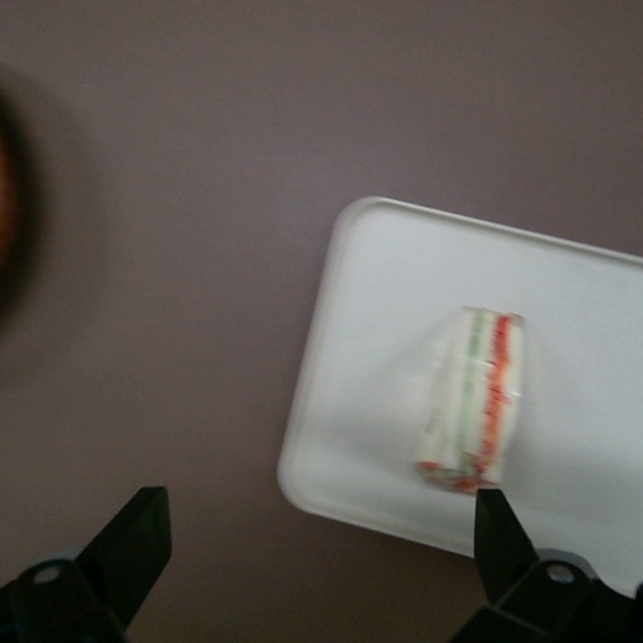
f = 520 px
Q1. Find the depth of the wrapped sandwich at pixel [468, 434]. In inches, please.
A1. Approximately 13.3 inches.

